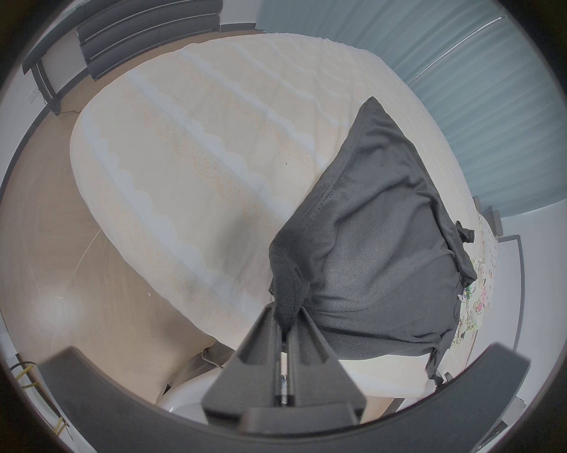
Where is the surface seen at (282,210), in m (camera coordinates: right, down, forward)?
(0.001, -0.014, 0.129)

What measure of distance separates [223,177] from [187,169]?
0.03 metres

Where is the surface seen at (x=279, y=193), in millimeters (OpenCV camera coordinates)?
(-2, -29, 131)

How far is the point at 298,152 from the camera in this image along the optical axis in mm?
146

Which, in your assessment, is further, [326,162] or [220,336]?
[326,162]

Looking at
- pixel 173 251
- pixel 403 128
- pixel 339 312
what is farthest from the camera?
pixel 403 128

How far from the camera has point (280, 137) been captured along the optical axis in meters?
0.14

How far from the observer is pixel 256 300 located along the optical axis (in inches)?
4.30

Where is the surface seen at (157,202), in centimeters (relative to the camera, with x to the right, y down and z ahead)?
(-9.4, -1.8, 9.6)

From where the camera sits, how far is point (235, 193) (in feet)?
0.38

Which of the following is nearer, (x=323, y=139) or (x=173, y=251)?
(x=173, y=251)

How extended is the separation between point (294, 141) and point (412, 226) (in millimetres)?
180

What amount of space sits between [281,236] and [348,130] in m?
0.18

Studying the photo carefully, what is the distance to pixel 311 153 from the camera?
151mm

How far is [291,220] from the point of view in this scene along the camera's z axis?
0.12 meters

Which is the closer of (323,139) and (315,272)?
(315,272)

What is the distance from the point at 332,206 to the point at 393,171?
0.12m

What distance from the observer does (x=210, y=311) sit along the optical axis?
102 mm

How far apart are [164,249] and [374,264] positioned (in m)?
0.18

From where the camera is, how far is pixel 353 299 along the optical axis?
0.12m

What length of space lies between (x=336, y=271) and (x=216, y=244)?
0.10 meters

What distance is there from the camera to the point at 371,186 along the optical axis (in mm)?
141

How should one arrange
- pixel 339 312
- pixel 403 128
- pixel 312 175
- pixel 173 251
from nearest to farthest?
pixel 173 251
pixel 339 312
pixel 312 175
pixel 403 128
